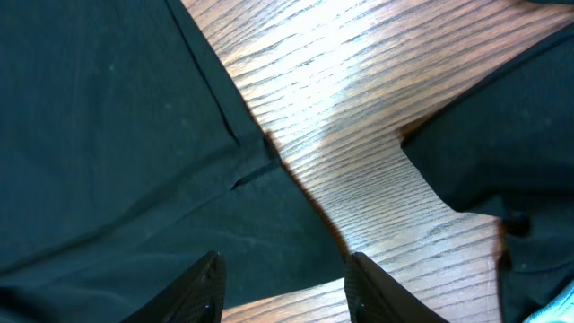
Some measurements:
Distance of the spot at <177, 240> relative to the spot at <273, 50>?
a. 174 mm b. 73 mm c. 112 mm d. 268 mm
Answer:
a
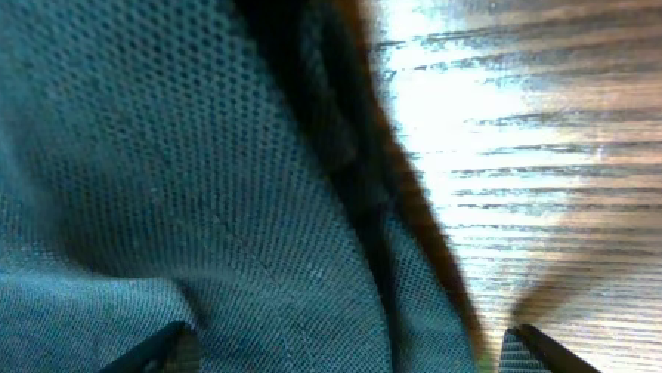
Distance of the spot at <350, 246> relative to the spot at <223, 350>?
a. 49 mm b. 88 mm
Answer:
a
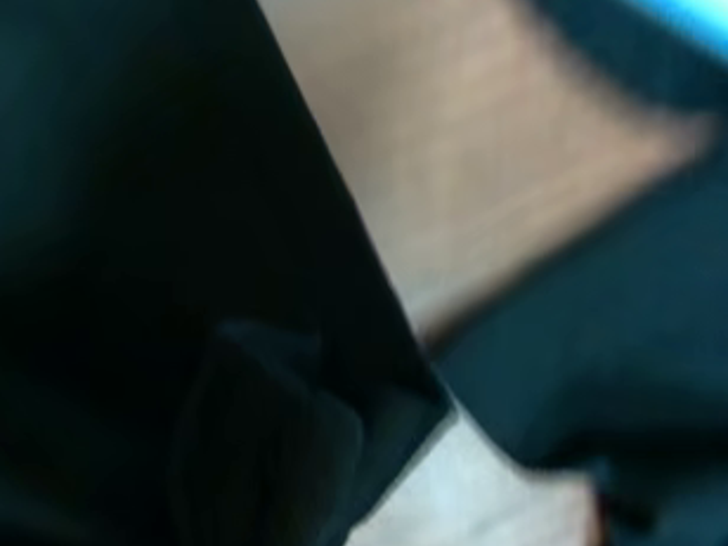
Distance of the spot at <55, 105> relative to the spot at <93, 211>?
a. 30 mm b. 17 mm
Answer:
a
